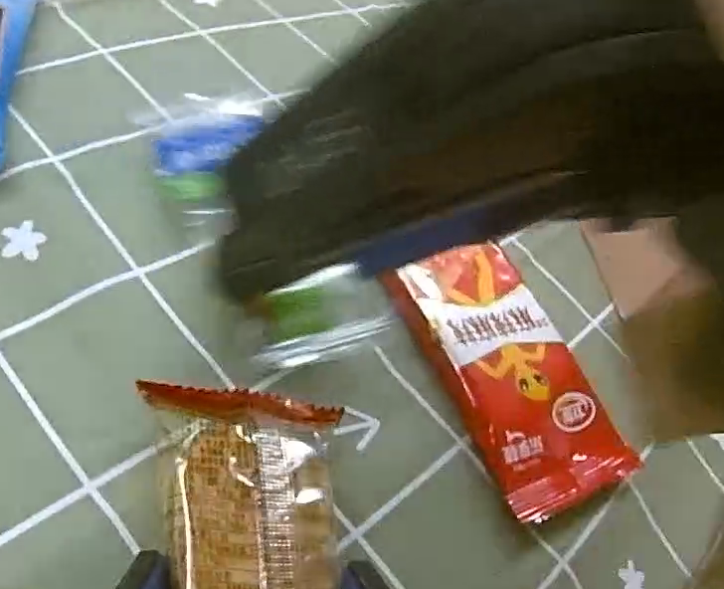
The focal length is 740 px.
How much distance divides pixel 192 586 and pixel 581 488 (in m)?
0.137

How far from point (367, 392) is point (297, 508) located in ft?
0.240

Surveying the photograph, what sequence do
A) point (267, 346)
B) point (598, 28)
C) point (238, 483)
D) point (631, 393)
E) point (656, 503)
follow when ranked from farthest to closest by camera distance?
point (631, 393) > point (656, 503) > point (267, 346) > point (238, 483) > point (598, 28)

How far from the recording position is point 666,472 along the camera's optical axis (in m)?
0.259

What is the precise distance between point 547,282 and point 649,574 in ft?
0.394

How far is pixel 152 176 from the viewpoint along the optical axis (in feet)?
0.769

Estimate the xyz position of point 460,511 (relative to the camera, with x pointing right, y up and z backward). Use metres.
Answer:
(0.029, -0.061, -0.206)

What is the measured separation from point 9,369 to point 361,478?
98 mm

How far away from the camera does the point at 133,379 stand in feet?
0.610

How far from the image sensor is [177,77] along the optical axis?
0.274 metres

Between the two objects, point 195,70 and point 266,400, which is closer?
point 266,400

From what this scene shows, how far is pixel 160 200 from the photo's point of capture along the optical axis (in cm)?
22.9

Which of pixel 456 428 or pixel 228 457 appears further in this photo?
pixel 456 428

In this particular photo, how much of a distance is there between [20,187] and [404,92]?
0.159 meters

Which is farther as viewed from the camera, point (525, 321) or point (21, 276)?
point (525, 321)

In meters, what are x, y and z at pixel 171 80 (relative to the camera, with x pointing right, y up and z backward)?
(-0.070, 0.083, -0.271)

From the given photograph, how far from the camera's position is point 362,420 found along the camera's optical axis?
211mm

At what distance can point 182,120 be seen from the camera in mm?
258

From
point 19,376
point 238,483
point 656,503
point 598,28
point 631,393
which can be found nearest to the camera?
point 598,28

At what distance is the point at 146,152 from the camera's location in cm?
24.0

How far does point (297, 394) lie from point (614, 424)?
0.408ft

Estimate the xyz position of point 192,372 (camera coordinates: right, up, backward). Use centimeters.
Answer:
(-4.5, -2.1, -19.5)

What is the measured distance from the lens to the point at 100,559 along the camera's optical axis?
15.3 centimetres
